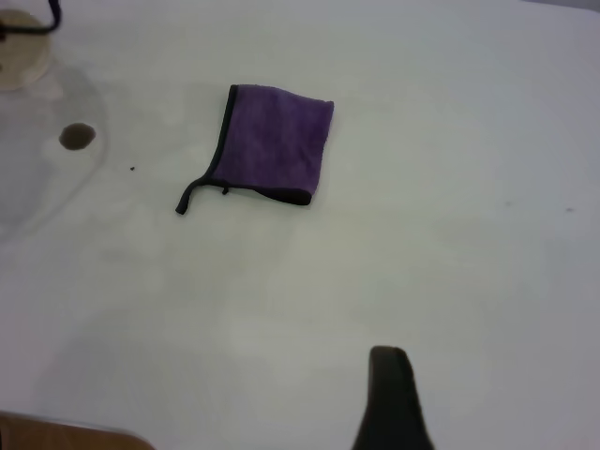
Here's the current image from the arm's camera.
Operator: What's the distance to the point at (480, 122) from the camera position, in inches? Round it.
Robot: Roughly 24 inches.
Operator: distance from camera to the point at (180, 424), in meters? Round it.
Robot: Roughly 0.44 meters.
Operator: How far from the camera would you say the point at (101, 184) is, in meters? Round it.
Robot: Roughly 0.56 meters.
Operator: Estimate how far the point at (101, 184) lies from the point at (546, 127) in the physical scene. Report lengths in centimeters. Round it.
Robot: Roughly 46 centimeters.
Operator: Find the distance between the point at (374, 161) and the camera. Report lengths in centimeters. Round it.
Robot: Roughly 58 centimeters.
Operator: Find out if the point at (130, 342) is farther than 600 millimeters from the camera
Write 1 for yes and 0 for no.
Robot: 0
